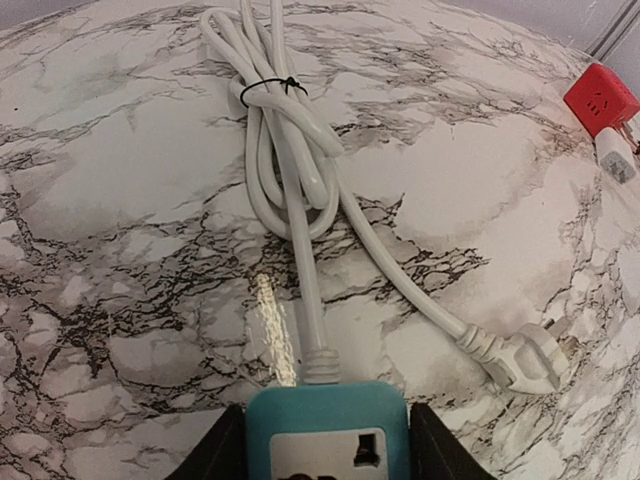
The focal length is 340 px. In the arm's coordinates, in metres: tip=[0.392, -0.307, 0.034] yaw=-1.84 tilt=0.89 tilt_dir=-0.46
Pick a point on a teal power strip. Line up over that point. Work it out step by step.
Teal power strip: at (327, 410)
Going straight down, the gripper lands at: (329, 422)
Error right in the image ≈ -0.001 m
Error up in the image ≈ 0.004 m
Image right, in the arm's axes = (cos(yaw), sin(yaw)) = (cos(-1.84), sin(-1.84)) = (-0.266, -0.964)
Image up, in the arm's axes = (-sin(yaw), cos(yaw)) = (0.964, -0.266)
Move = error right × image right + error up × image up = -0.001 × (-0.266, -0.964) + 0.004 × (0.964, -0.266) = (0.004, 0.000) m
Target = tip + move = (0.392, -0.307) + (0.004, 0.000) = (0.396, -0.307) m
Length of the move = √(0.004² + 0.000²) = 0.004 m
Lined up before moving (within 0.02 m)? 0.004 < 0.02, so yes
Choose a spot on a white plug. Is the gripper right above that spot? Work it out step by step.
White plug: at (614, 154)
Going straight down, the gripper lands at: (329, 422)
Error right in the image ≈ 0.276 m
Error up in the image ≈ 0.178 m
Image right, in the arm's axes = (cos(yaw), sin(yaw)) = (cos(-1.84), sin(-1.84)) = (-0.266, -0.964)
Image up, in the arm's axes = (-sin(yaw), cos(yaw)) = (0.964, -0.266)
Move = error right × image right + error up × image up = 0.276 × (-0.266, -0.964) + 0.178 × (0.964, -0.266) = (0.098, -0.313) m
Target = tip + move = (0.392, -0.307) + (0.098, -0.313) = (0.490, -0.620) m
Length of the move = √(0.098² + (-0.313)²) = 0.328 m
Lined up (within 0.02 m)? 0.328 ≥ 0.02, so no
